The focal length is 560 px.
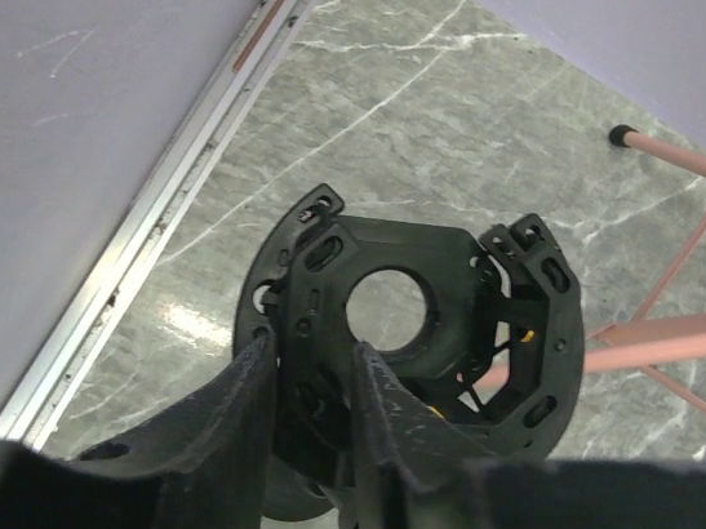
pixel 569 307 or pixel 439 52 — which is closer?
pixel 569 307

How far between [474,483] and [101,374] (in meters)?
0.425

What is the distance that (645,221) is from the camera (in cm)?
54.2

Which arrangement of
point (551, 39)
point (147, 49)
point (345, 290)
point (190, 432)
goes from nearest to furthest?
1. point (190, 432)
2. point (345, 290)
3. point (147, 49)
4. point (551, 39)

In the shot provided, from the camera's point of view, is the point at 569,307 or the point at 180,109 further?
the point at 180,109

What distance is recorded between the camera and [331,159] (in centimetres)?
47.9

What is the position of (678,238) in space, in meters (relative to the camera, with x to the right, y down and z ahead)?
(0.315, -0.025, 0.547)

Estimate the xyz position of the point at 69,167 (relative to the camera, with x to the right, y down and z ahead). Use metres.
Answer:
(-0.161, -0.055, 0.311)

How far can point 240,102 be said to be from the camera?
47.2 centimetres

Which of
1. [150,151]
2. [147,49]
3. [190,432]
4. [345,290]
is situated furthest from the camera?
[150,151]

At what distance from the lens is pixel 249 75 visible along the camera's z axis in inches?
18.91

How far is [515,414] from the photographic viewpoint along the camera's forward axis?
17.3cm

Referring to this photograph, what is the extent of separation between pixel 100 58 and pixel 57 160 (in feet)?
0.192

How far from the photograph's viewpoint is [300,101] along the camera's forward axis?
1.584 feet

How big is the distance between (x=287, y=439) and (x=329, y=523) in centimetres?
30.9

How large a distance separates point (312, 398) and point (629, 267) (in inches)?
18.10

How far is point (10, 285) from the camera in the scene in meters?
0.315

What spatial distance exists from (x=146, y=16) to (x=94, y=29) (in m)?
0.052

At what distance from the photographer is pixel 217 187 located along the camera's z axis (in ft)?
1.482

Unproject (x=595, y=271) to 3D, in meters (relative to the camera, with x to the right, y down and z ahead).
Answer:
(0.223, 0.007, 0.518)

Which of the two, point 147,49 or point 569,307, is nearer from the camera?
point 569,307

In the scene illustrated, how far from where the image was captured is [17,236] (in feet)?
0.959

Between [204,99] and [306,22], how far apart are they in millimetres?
116
